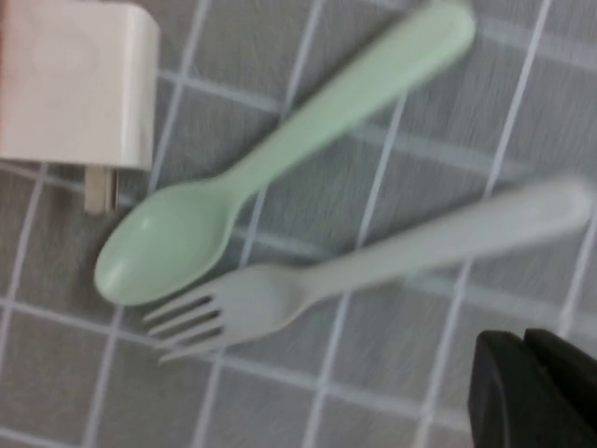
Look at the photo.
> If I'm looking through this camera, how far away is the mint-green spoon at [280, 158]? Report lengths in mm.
210 mm.
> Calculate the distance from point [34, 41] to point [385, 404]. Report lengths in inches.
6.9 in.
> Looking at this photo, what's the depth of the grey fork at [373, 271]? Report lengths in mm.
209 mm.
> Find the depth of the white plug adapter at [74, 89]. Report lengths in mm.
183 mm.
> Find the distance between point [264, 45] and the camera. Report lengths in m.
0.210 m.
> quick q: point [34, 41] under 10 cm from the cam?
Nope.
